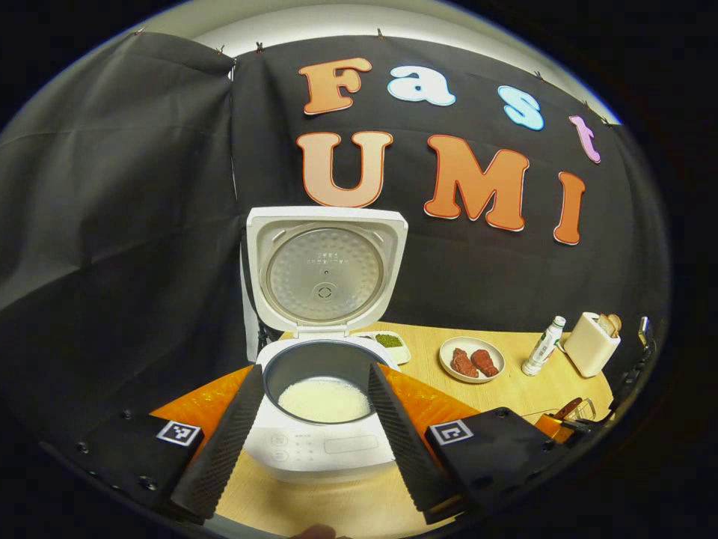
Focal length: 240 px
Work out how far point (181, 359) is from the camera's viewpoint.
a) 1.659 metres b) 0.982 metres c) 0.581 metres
c)
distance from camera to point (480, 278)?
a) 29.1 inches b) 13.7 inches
a)
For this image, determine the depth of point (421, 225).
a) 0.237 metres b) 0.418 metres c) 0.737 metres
c)
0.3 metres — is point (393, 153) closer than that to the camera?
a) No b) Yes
a)
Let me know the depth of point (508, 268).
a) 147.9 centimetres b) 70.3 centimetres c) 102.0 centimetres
b)
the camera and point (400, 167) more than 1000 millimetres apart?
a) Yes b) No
b)
